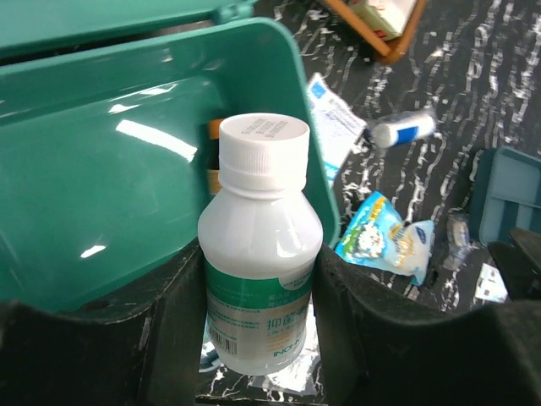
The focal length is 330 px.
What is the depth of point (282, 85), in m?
0.215
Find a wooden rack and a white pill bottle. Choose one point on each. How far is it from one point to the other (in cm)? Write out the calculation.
Wooden rack: pixel (390, 51), depth ≈ 35.8 cm
White pill bottle: pixel (259, 230), depth ≈ 10.6 cm
Gap across the image ≈ 22.4 cm
Depth gap = 35.8 - 10.6 = 25.2 cm
Straight-line distance = sqrt(gap across the image^2 + depth gap^2) = sqrt(22.4^2 + 25.2^2) = 33.7 cm
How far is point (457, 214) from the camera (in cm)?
50.6
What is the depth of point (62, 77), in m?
0.172
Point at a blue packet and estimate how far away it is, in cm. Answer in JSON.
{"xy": [376, 240], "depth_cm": 39.9}
